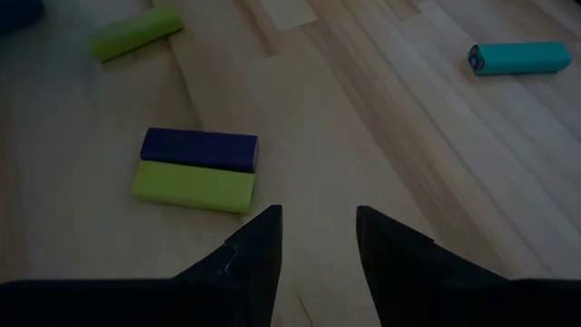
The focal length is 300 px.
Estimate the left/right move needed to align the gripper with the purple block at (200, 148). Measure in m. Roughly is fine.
0.07 m to the left

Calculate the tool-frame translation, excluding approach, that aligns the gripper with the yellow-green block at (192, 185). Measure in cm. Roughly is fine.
7 cm to the left and 2 cm down

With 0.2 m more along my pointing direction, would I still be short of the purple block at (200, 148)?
no

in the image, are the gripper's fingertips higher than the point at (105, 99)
no

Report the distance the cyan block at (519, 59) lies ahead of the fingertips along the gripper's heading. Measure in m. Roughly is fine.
0.16 m

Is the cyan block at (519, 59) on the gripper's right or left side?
right

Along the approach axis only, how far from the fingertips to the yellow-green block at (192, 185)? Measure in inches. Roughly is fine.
3 in

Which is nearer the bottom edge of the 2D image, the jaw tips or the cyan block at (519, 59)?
the jaw tips

